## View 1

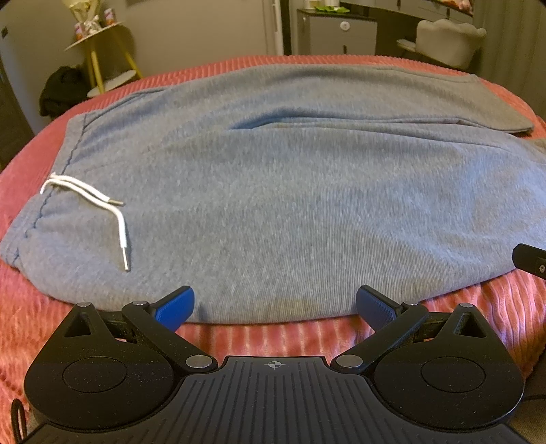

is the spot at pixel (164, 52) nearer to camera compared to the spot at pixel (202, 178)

no

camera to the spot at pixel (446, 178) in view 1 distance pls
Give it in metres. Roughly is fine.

0.2

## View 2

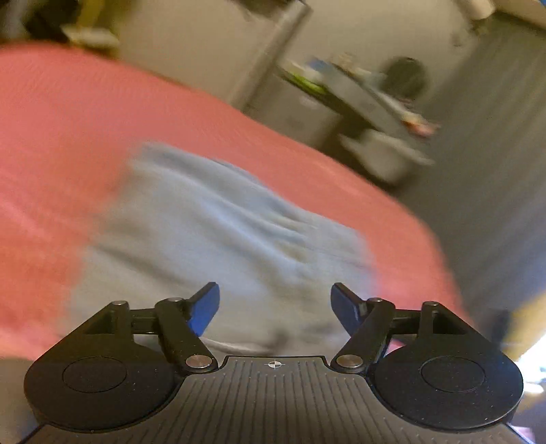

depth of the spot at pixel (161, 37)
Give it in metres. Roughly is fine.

1.3

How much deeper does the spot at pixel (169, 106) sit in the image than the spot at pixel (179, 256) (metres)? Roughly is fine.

0.2

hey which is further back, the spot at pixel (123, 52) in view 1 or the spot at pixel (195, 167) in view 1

spot at pixel (123, 52) in view 1

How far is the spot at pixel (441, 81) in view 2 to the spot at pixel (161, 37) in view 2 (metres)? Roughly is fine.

2.2

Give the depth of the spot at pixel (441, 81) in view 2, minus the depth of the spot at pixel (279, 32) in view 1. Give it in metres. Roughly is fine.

0.3

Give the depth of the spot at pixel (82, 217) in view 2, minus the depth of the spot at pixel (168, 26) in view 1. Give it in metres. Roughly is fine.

-1.0

